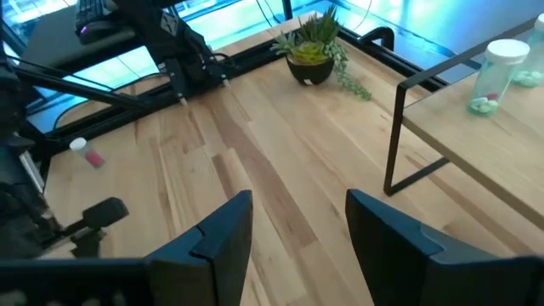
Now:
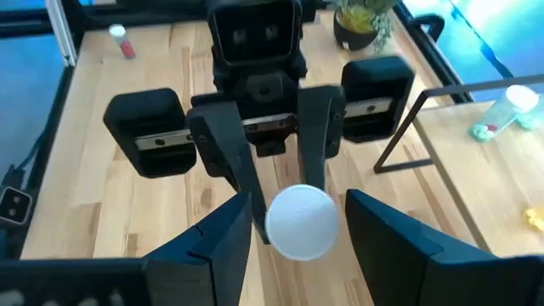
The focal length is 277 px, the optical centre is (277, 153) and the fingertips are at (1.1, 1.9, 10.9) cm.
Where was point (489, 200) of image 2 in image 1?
[533, 175]
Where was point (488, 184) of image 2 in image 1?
[524, 158]
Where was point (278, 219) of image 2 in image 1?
out of view
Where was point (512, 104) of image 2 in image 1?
[504, 57]
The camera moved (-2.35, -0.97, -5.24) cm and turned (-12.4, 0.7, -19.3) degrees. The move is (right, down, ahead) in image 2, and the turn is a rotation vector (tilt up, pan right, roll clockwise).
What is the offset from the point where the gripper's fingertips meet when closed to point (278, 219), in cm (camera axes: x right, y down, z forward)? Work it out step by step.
Same point in image 1: out of view, so can't triangulate
Estimated depth ≈ 10.2 cm
Right of the camera = (x - centre x) × depth / focal length = (278 - 277) × 10.2 / 277 = 0.0 cm
Down from the camera = (y - centre y) × depth / focal length = (219 - 153) × 10.2 / 277 = 2.4 cm
From the fingertips = (right, down, depth) - fingertips = (0.0, 2.4, 10.2) - (1.1, 1.9, 10.9) = (-1.1, 0.5, -0.7) cm
Between the fingers? yes
